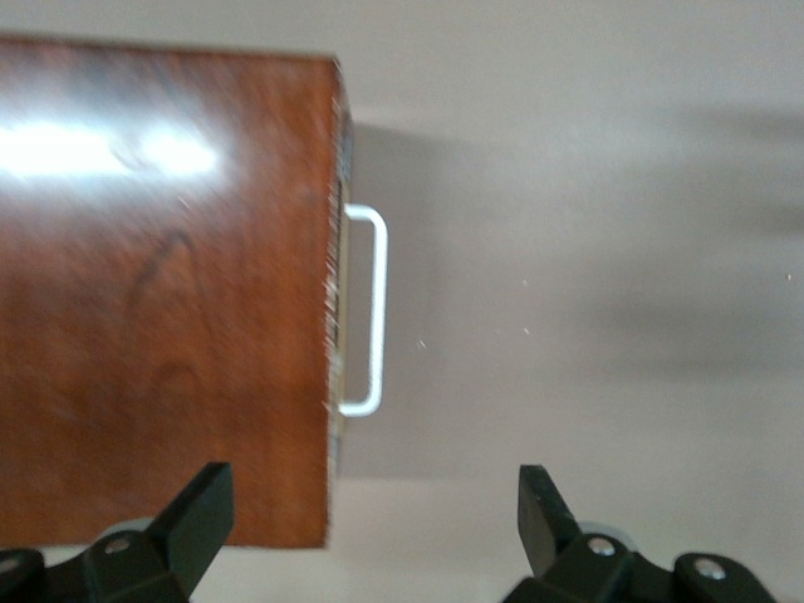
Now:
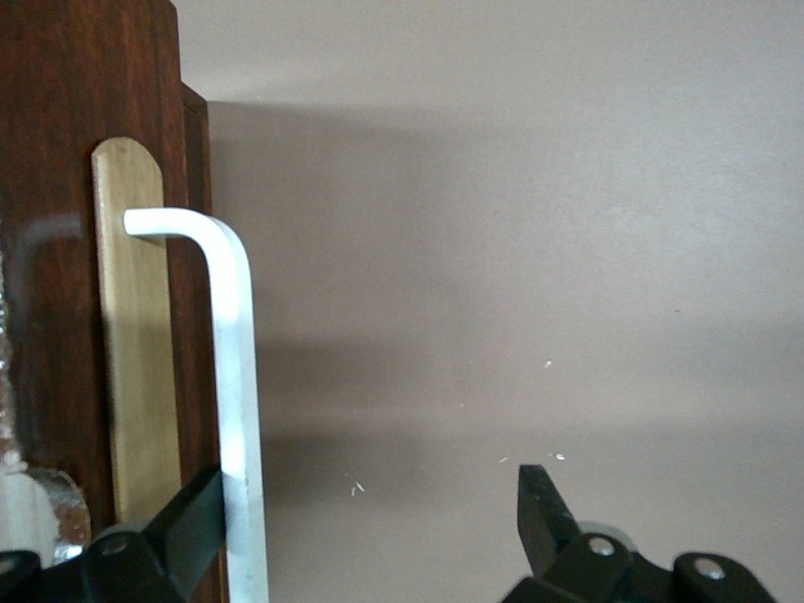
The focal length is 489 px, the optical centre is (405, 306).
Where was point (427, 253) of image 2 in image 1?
[468, 220]
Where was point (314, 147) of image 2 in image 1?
[412, 155]
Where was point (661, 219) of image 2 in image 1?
[585, 213]
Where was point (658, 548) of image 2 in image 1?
[567, 376]
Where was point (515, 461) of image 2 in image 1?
[503, 331]
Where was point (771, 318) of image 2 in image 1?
[629, 266]
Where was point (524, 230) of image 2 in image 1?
[519, 212]
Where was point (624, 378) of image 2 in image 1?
[560, 291]
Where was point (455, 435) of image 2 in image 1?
[474, 317]
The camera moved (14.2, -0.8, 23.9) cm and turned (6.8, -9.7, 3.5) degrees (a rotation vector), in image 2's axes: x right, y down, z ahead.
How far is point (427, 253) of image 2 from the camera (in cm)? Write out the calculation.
Same point in image 1: (468, 220)
Lens distortion: small
Without the rotation = (468, 220) rotated by (-6.8, 9.7, -3.5) degrees = (550, 271)
Shift in x = 550 - 427 = 123 px
Pixels from centre = 550 - 405 = 145 px
Depth = (focal length * move right - pixels from centre * move ahead) / shift = (489 * 14.2 - 145 * 23.9) / 123 = (6943.8 - 3465.5) / 123 = 3478.3 / 123 = 28.3 cm
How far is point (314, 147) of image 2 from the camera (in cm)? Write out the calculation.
Same point in image 1: (412, 155)
Lens distortion: small
Without the rotation = (412, 155) rotated by (-6.8, 9.7, -3.5) degrees = (487, 212)
Shift in x = 487 - 314 = 173 px
Pixels from centre = 487 - 405 = 82 px
Depth = (focal length * move right - pixels from centre * move ahead) / shift = (489 * 14.2 - 82 * 23.9) / 173 = (6943.8 - 1959.8) / 173 = 4984 / 173 = 28.8 cm
